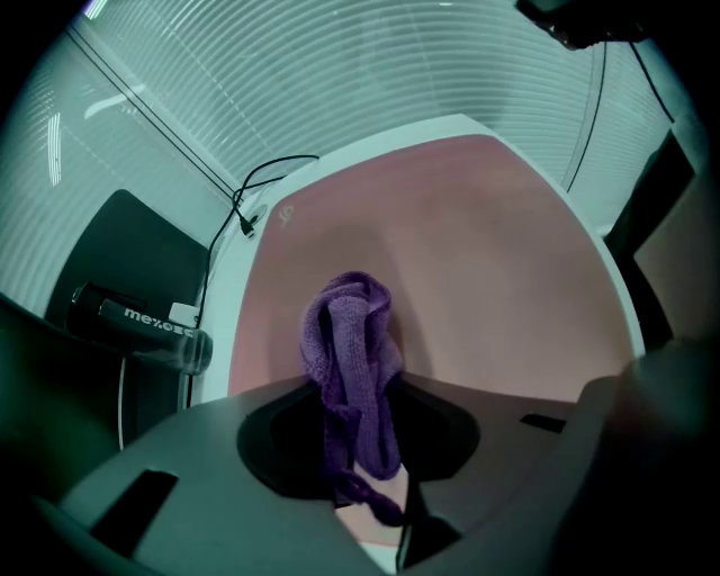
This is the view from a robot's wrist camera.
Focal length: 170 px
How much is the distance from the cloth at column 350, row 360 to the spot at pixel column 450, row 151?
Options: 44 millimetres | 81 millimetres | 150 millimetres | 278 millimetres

278 millimetres

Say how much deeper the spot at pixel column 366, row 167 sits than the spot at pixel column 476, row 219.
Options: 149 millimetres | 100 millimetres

100 millimetres

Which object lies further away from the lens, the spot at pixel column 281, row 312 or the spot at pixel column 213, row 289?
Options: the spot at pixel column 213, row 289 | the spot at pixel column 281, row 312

the spot at pixel column 213, row 289

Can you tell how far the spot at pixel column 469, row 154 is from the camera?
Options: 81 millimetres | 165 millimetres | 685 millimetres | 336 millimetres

165 millimetres

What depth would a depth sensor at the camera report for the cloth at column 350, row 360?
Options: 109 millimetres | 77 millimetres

77 millimetres

